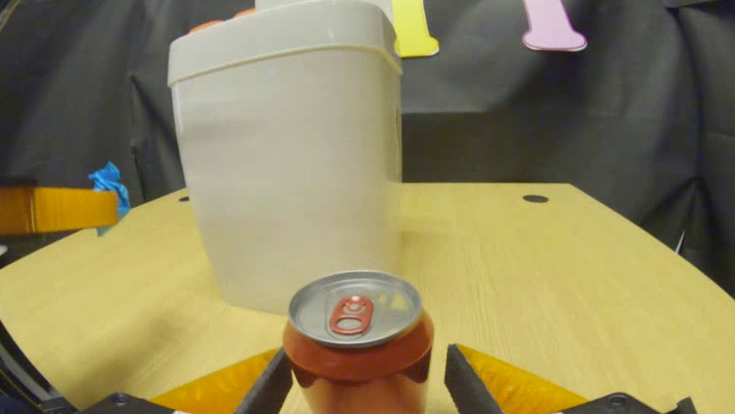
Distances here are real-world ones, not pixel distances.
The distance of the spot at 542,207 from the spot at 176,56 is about 607 mm.
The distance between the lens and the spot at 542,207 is 525 mm.
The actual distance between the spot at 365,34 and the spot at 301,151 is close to 110 mm.
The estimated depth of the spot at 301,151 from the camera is 224 mm.
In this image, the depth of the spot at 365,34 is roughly 197 mm.
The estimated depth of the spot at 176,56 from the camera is 207 mm.
